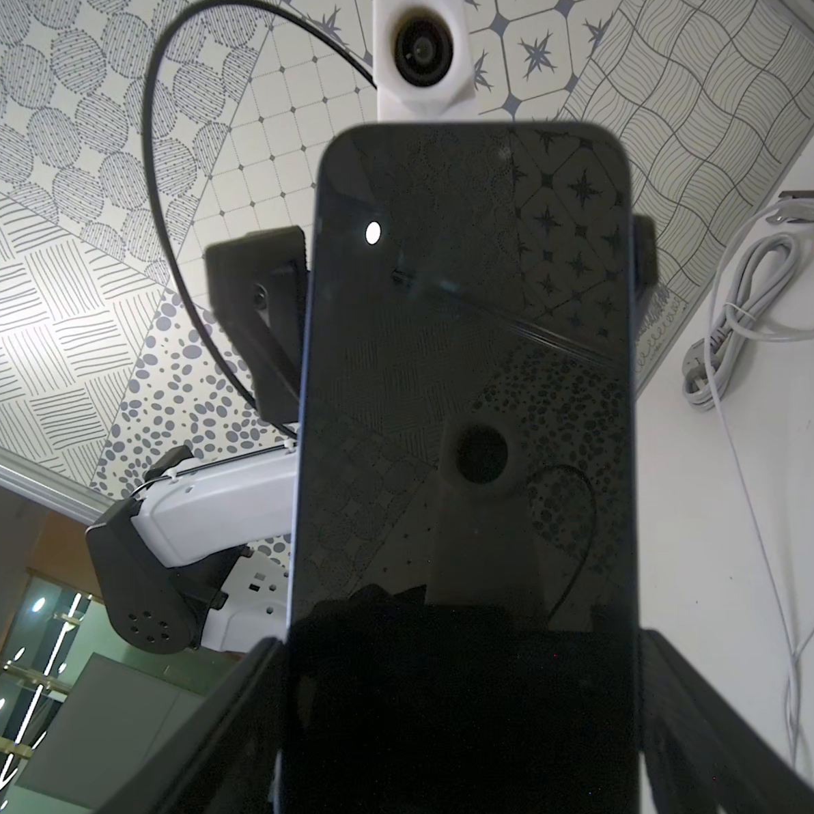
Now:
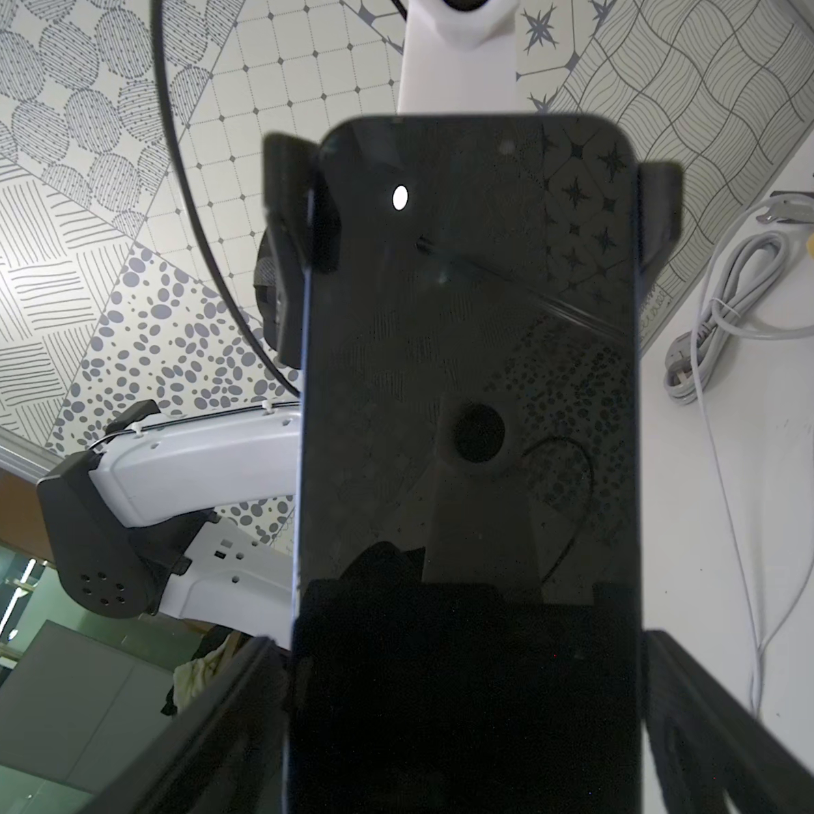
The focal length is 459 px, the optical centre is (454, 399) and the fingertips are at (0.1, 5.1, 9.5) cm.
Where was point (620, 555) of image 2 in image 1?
[613, 580]
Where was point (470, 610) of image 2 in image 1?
[482, 631]
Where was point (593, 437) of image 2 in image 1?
[578, 461]
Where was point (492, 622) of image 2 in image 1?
[496, 642]
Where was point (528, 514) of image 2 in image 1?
[530, 537]
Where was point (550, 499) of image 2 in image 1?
[539, 527]
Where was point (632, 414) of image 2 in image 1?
[621, 433]
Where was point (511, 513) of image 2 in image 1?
[512, 537]
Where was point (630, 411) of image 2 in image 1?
[618, 431]
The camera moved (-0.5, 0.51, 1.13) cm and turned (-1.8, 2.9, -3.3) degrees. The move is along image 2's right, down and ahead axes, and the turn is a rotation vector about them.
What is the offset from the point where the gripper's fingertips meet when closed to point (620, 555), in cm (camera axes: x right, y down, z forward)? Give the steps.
Match in image 1: (613, 580)
Lens distortion: small
Without the rotation = (613, 580) rotated by (1.8, -2.9, 3.3) degrees = (576, 569)
Disparity in x = 576 - 620 = -44 px
Pixels from centre = 576 - 454 = 122 px
Depth = (focal length × move right - pixels from centre × move ahead) / disparity = (459 × (-0.5) - 122 × 1.13) / (-44) = (-229.5 - 137.86) / (-44) = -367.36 / (-44) = 8.3 cm
Right of the camera = (x - centre x) × depth / focal length = (620 - 454) × 8.3 / 459 = 3.0 cm
Down from the camera = (y - centre y) × depth / focal length = (555 - 399) × 8.3 / 459 = 2.8 cm
From the fingertips = (right, down, depth) - fingertips = (3.0, 2.8, 8.3) - (0.1, 5.1, 9.5) = (2.9, -2.3, -1.2) cm
Would the fingertips close on that exact spot? no
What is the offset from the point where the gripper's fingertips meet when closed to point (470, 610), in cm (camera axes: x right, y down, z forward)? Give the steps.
Match in image 1: (482, 631)
Lens distortion: small
Without the rotation = (482, 631) rotated by (1.8, -2.9, 3.3) degrees = (446, 613)
Disparity in x = 446 - 470 = -24 px
Pixels from centre = 446 - 454 = -8 px
Depth = (focal length × move right - pixels from centre × move ahead) / disparity = (459 × (-0.5) - (-8) × 1.13) / (-24) = (-229.5 - (-9.04)) / (-24) = -220.46 / (-24) = 9.2 cm
Right of the camera ≈ 0.3 cm
Down from the camera ≈ 3.9 cm
From the fingertips = (right, down, depth) - fingertips = (0.3, 3.9, 9.2) - (0.1, 5.1, 9.5) = (0.2, -1.2, -0.3) cm
Would the fingertips close on that exact spot? maybe
